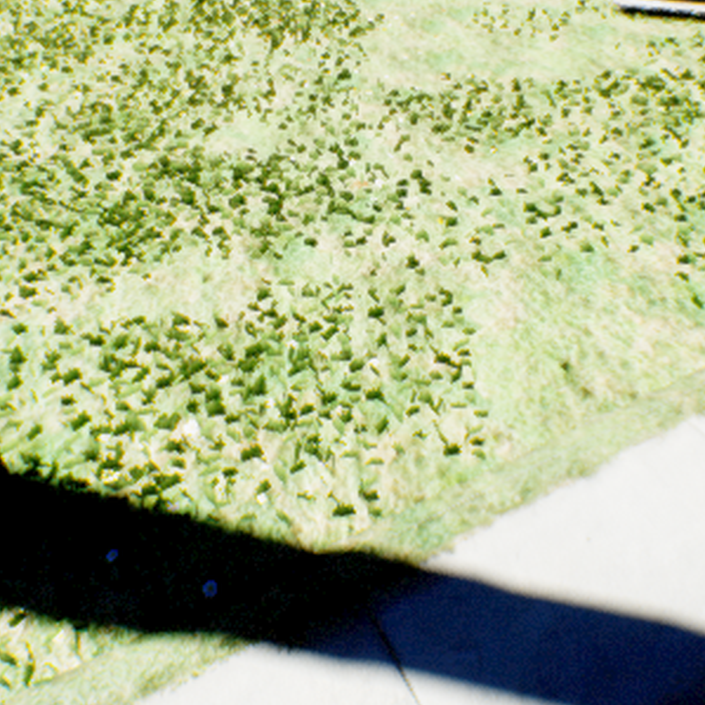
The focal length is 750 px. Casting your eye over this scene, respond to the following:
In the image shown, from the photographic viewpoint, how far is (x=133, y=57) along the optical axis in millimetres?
8865

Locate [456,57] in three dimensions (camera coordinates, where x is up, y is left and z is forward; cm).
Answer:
(373, -131, 901)

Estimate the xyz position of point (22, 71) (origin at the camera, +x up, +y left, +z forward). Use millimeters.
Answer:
(3353, 3964, 8489)

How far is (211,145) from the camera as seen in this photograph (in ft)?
23.7

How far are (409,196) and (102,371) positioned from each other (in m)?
3.04

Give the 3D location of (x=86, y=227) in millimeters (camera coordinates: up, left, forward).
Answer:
(1034, 2166, 6008)

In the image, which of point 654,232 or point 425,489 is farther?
point 654,232

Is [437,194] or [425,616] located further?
[437,194]

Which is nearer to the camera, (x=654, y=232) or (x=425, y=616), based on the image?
(x=425, y=616)

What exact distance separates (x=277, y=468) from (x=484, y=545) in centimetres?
117

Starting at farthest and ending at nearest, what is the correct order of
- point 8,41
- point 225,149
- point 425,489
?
1. point 8,41
2. point 225,149
3. point 425,489

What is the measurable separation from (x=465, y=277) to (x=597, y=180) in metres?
2.04

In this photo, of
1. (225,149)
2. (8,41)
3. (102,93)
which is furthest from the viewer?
(8,41)

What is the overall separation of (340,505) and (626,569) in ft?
4.67

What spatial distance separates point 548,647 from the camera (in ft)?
12.0

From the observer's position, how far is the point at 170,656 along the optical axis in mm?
3597

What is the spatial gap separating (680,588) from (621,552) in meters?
0.29

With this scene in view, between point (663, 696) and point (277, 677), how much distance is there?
5.33 ft

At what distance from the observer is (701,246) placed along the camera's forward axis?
6.08 m

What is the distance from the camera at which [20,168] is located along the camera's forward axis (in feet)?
22.2

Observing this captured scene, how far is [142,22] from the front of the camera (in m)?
9.71

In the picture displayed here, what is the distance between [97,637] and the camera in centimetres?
376

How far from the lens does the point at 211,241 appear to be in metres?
5.96
